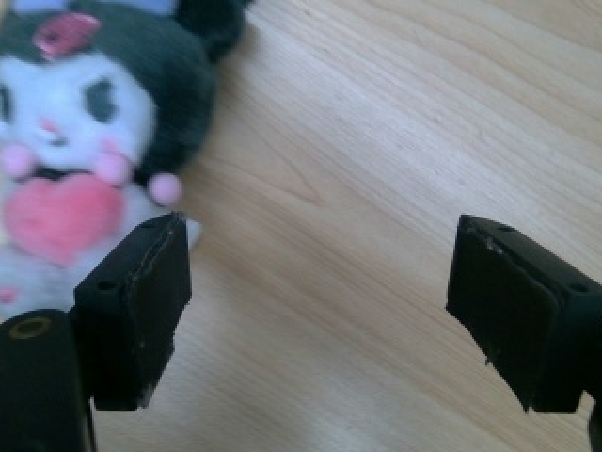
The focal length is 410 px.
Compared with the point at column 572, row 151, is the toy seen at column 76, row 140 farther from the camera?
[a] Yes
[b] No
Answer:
b
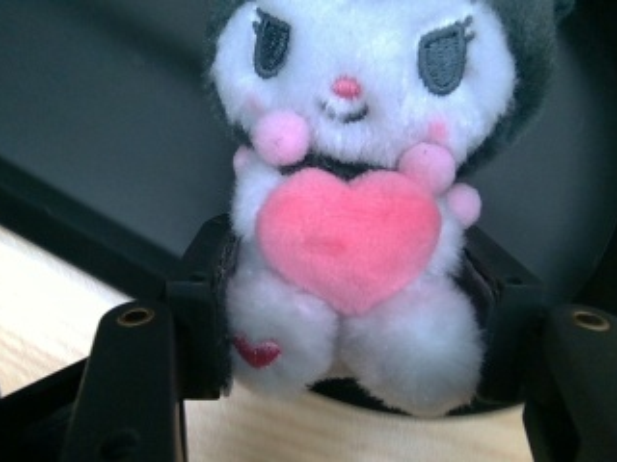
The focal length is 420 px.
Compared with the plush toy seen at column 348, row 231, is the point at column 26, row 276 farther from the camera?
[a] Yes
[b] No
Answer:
a
